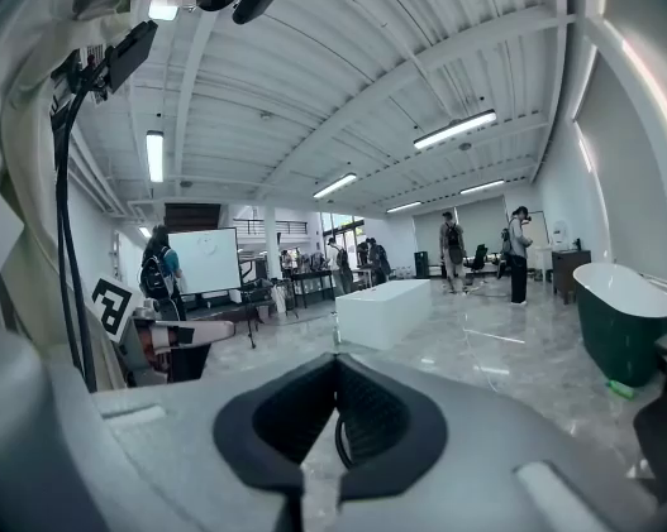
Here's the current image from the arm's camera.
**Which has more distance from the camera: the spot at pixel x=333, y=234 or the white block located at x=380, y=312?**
The spot at pixel x=333, y=234 is further.

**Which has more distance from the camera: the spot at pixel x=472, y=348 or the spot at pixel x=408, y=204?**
The spot at pixel x=408, y=204 is further.

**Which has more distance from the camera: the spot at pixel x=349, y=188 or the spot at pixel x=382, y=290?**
The spot at pixel x=349, y=188 is further.

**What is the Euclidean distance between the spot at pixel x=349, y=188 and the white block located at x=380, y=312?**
Looks like 3.52 m.

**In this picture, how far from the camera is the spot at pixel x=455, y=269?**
About 3.80 m.

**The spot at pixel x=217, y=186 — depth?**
It's about 3.41 m away.

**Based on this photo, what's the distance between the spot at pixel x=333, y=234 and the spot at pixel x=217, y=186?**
Just about 3.21 m.

